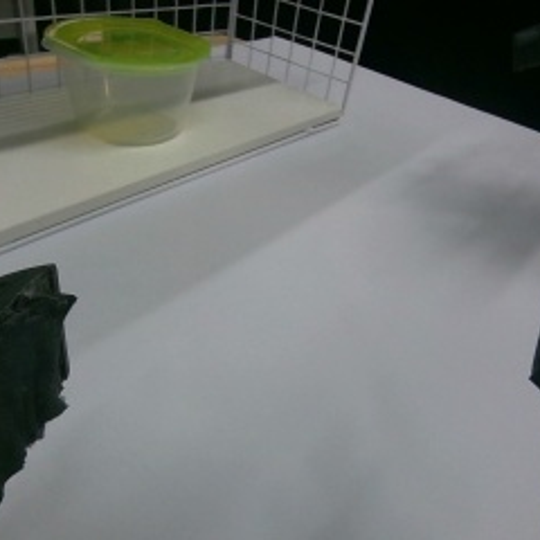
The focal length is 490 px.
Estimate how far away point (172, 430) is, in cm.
19.3
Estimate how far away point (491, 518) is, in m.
0.184
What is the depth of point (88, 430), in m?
0.187
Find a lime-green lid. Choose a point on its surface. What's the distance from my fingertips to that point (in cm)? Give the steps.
Where the fingertips would meet: pixel (295, 302), depth ≈ 11.4 cm
Lime-green lid: pixel (120, 41), depth ≈ 35.1 cm
Forward = object depth - fingertip depth = 35.1 - 11.4 = 23.7 cm
Right of the fingertips ≈ -10.6 cm
Down from the fingertips ≈ -17.3 cm
Distance = sqrt(forward^2 + right^2 + down^2) = sqrt(23.7^2 + (-10.6)^2 + (-17.3)^2) = 31.2 cm
